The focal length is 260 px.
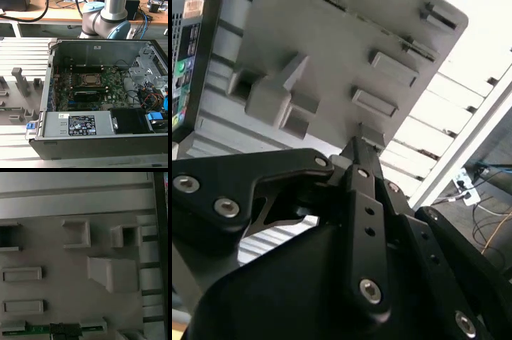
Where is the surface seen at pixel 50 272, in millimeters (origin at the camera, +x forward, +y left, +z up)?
(363, 48, -24)

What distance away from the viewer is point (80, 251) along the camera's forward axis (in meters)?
0.370

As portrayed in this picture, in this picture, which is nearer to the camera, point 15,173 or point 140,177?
point 15,173

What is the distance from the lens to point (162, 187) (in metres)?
0.373

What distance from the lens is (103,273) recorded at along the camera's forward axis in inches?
10.24

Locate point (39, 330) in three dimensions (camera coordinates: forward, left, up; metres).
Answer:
(0.351, 0.062, -0.102)

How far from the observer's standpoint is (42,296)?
0.362 metres

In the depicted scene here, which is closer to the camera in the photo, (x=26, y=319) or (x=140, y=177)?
(x=26, y=319)

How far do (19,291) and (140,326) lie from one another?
0.596 ft

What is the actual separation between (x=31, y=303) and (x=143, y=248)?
7.16 inches

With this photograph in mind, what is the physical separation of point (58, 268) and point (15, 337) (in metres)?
0.109

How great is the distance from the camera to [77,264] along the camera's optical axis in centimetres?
37.0

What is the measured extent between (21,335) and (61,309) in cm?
6.6

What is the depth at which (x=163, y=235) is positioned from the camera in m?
0.378

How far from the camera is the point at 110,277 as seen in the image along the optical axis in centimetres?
23.8

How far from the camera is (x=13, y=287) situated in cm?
35.4

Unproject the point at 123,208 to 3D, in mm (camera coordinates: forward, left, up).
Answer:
(386, -57, 71)

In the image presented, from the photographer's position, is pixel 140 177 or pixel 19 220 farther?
pixel 140 177

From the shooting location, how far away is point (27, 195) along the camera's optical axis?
36.5 cm

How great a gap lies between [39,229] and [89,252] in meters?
0.079

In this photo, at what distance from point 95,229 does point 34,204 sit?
9.5 cm
